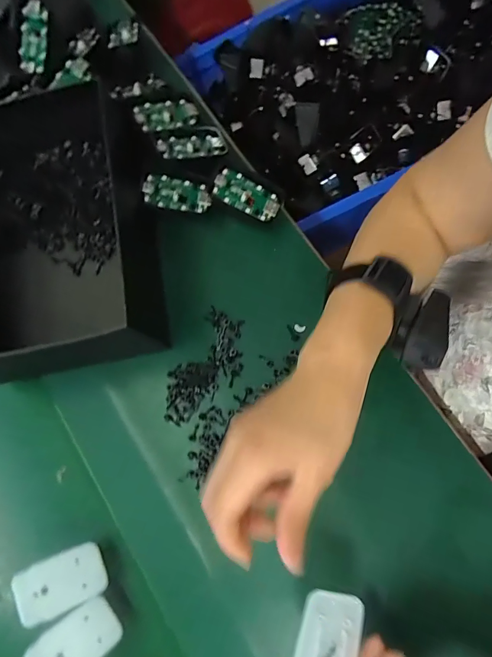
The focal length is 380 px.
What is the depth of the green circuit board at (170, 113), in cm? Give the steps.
Opposite edges: (134, 118), (199, 112)
Physical size ≈ 6.8 cm
Size in the image = sqrt((199 - 134)^2 + (118 - 112)^2) = 65 px
Depth = focal length * physical size / size in the image = 380 * 6.8 / 65 = 39.8 cm
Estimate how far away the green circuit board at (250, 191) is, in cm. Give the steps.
Opposite edges: (214, 179), (278, 212)
Physical size ≈ 7.1 cm
Size in the image = sqrt((278 - 214)^2 + (212 - 179)^2) = 72 px
Depth = focal length * physical size / size in the image = 380 * 7.1 / 72 = 37.5 cm
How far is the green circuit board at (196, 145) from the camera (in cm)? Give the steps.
Opposite edges: (156, 149), (225, 142)
Physical size ≈ 7.1 cm
Size in the image = sqrt((225 - 156)^2 + (149 - 142)^2) = 69 px
Depth = focal length * physical size / size in the image = 380 * 7.1 / 69 = 39.1 cm
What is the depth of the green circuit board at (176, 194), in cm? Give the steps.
Opposite edges: (142, 187), (211, 203)
Physical size ≈ 7.1 cm
Size in the image = sqrt((211 - 142)^2 + (203 - 187)^2) = 71 px
Depth = focal length * physical size / size in the image = 380 * 7.1 / 71 = 38.0 cm
